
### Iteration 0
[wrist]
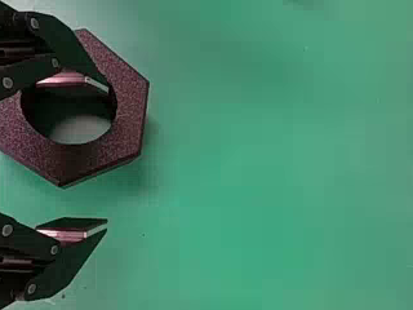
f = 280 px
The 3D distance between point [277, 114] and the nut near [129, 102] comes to 6.2 in.
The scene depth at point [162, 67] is 9.9 in.
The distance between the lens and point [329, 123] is 12.3 in.

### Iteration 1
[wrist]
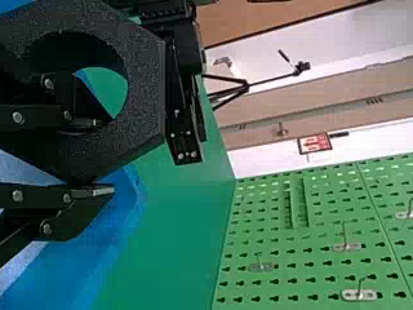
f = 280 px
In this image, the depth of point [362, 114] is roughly 61.8 in.
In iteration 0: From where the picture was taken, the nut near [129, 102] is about 7.6 in away.
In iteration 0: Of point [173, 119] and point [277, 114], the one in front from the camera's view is point [173, 119].
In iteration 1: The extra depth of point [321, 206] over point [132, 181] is 22.8 in.
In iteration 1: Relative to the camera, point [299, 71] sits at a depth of 51.8 in.
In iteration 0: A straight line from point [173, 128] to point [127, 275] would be 4.9 in long.
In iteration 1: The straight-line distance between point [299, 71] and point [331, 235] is 32.3 in.
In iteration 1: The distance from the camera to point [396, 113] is 57.5 in.
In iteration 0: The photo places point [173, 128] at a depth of 9.7 in.
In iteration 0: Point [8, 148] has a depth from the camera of 6.6 in.
